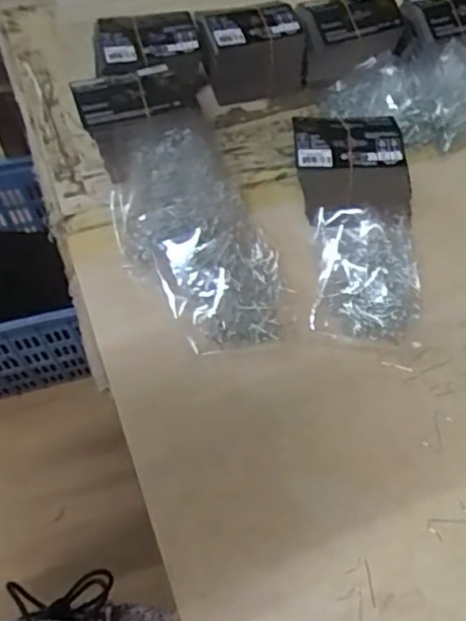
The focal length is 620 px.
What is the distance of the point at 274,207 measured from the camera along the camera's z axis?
60.0 centimetres

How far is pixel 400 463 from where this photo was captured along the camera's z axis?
18.05 inches

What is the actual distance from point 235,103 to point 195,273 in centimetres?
25.5

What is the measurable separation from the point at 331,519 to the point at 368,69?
0.483 metres

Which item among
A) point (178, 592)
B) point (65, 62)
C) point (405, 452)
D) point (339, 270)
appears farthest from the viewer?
point (65, 62)

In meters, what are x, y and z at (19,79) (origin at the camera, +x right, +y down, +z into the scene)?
(-0.237, -0.258, 0.741)

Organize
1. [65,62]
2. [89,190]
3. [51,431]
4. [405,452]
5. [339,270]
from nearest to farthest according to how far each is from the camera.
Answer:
[405,452] → [339,270] → [89,190] → [65,62] → [51,431]

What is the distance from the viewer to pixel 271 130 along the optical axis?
0.684 m

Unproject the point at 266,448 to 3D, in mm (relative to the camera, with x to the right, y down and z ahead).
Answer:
(26, 106, 470)

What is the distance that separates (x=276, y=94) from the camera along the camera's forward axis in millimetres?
694

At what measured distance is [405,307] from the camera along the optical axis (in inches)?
20.52

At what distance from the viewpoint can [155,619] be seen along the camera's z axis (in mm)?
603

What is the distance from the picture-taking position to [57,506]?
1147mm

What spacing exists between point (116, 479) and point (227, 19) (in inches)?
32.33

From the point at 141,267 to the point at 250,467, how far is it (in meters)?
0.207

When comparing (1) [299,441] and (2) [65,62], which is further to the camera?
(2) [65,62]

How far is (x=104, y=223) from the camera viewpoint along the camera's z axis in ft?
1.966

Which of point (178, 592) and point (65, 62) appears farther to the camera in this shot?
point (65, 62)

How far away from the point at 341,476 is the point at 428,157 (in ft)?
1.197

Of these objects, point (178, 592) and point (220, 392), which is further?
point (220, 392)

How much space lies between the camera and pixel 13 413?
1.249 m

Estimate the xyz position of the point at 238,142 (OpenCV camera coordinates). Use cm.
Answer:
(0.7, -17.6, 66.6)

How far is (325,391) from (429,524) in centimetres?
12.9
